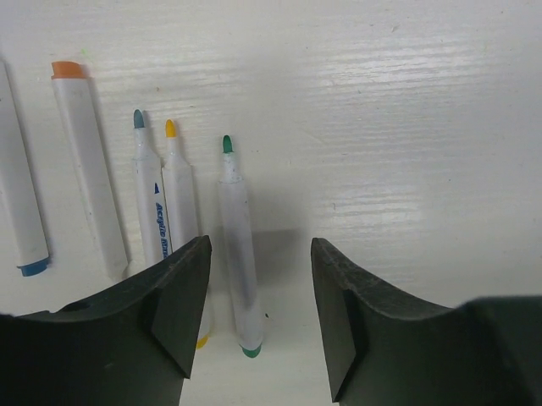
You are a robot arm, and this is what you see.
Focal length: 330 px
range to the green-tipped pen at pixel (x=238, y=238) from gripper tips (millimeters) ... 14
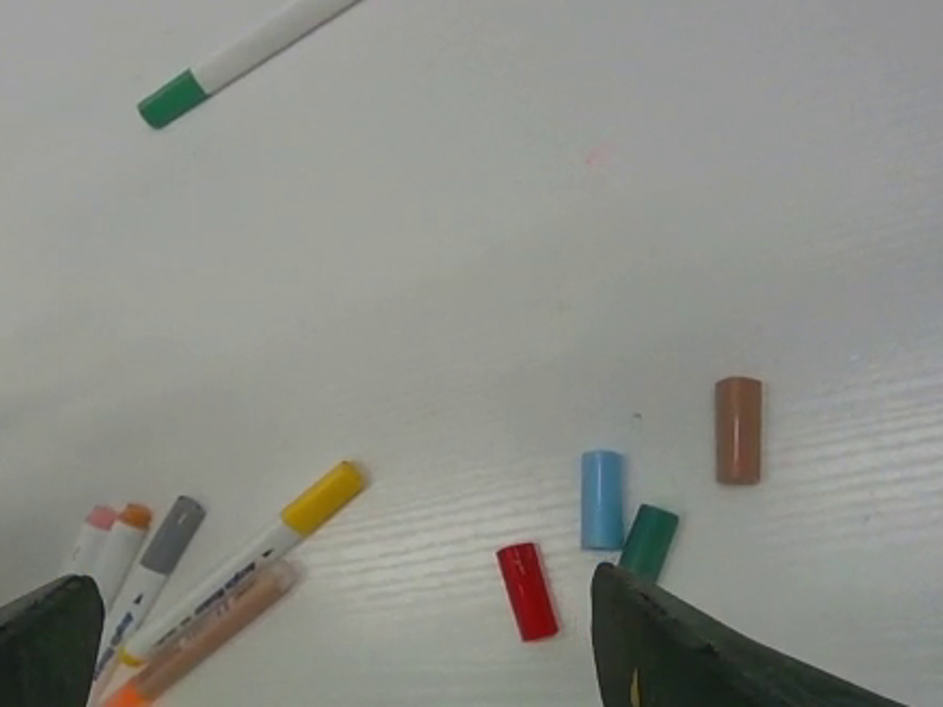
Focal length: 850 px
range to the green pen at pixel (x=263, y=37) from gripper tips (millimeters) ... 278
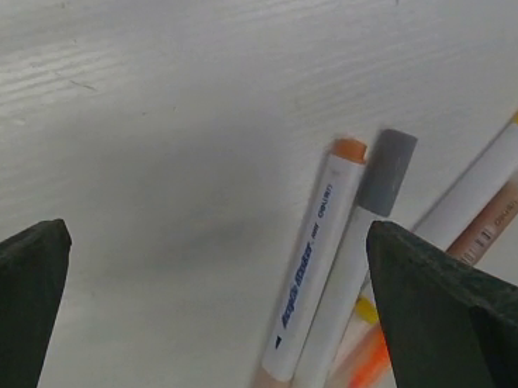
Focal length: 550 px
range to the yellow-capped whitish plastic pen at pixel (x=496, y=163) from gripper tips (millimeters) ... 114
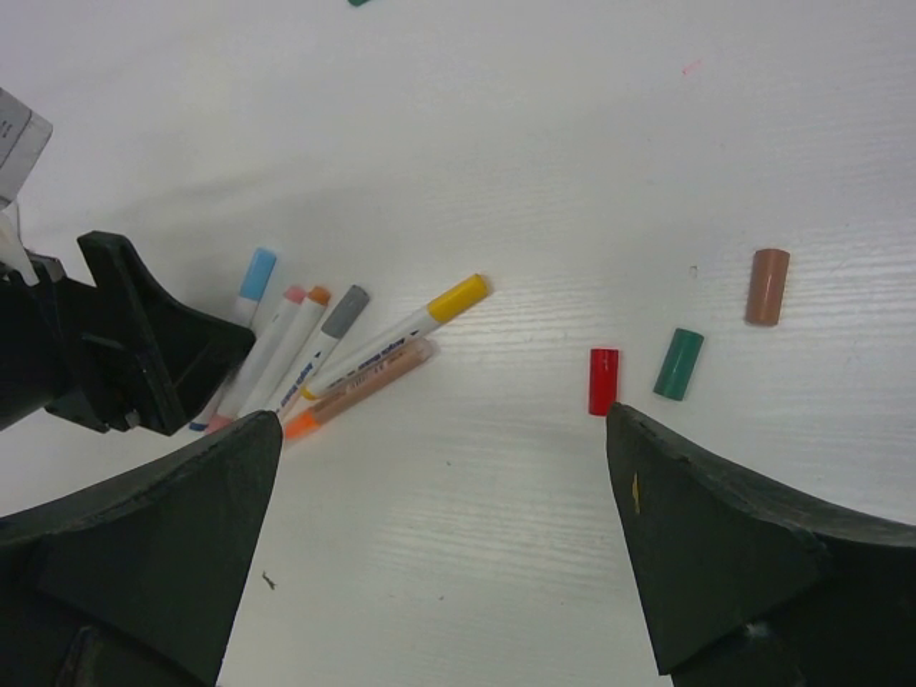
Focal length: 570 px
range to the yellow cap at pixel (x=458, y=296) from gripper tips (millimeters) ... 141
